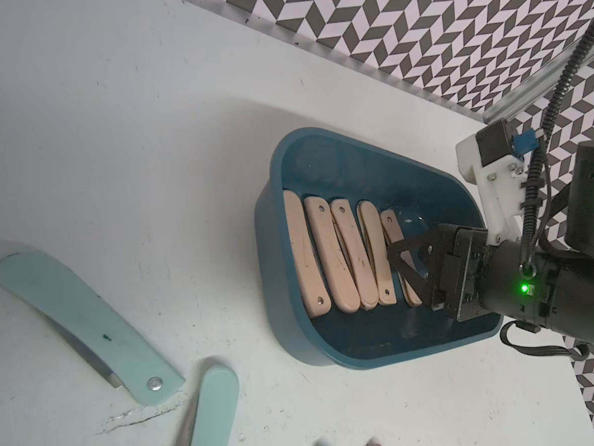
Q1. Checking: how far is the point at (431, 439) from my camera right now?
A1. 286mm

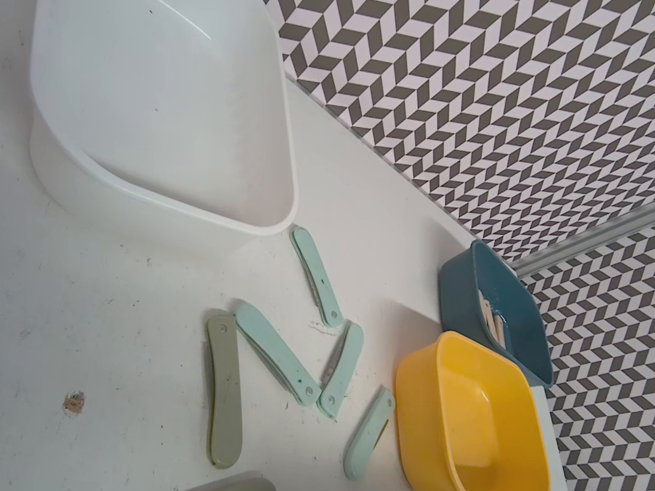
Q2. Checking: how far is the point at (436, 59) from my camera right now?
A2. 520mm

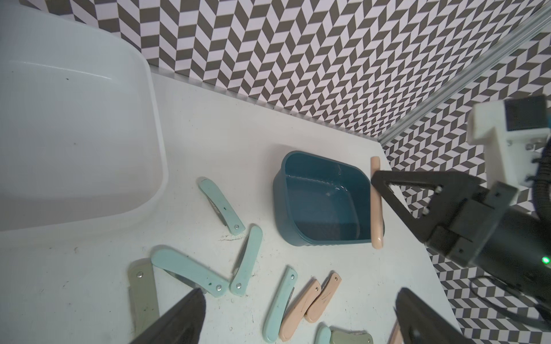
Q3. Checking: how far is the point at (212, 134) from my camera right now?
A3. 352mm

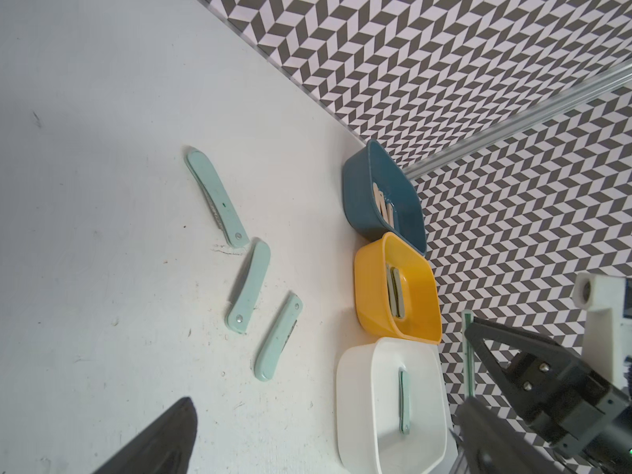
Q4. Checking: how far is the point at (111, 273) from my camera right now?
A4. 197mm

